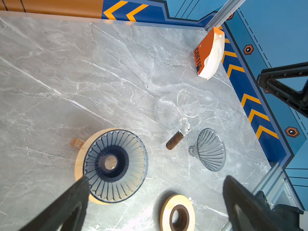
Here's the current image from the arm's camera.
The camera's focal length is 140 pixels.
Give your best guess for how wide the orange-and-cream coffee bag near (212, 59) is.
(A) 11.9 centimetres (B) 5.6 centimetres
A
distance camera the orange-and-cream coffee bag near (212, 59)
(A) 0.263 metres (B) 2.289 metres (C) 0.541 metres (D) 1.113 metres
C
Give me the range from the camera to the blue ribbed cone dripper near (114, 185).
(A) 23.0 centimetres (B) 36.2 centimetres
A
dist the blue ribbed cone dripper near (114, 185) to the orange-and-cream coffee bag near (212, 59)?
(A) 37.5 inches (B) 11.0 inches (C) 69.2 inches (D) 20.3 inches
D
